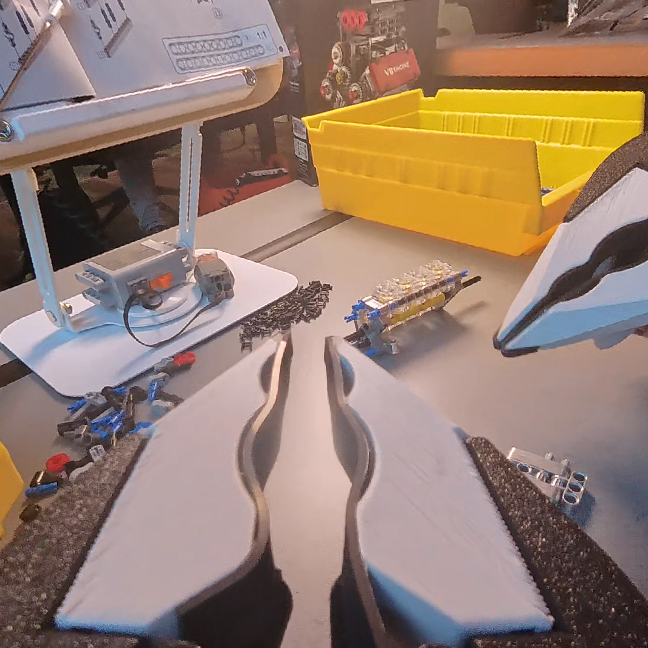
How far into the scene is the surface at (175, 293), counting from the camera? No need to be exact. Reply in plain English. It's 0.44 meters away.
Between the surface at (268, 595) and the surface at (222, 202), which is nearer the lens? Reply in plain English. The surface at (268, 595).
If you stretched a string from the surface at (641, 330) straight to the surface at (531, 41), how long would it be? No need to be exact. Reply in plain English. Roughly 0.58 meters.
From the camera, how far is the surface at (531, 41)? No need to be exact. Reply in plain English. 0.72 meters or so.
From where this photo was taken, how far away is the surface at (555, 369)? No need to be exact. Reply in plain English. Roughly 0.32 meters.
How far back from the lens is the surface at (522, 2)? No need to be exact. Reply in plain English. The depth is 0.97 meters.
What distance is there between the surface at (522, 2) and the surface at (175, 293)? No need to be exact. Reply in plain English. ~0.89 meters
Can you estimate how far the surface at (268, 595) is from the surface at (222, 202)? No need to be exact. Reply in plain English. 2.18 meters or so.
